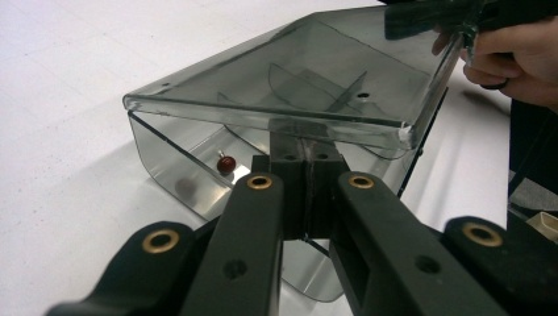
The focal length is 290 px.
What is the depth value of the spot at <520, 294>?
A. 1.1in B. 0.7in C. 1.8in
C.

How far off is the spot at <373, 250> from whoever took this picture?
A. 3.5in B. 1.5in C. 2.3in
C.

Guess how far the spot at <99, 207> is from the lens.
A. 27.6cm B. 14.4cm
B.

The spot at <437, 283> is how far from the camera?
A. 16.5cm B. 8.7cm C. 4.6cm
C.

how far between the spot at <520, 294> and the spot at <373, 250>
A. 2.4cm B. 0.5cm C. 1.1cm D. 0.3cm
A.

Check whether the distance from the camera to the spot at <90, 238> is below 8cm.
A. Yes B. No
B.

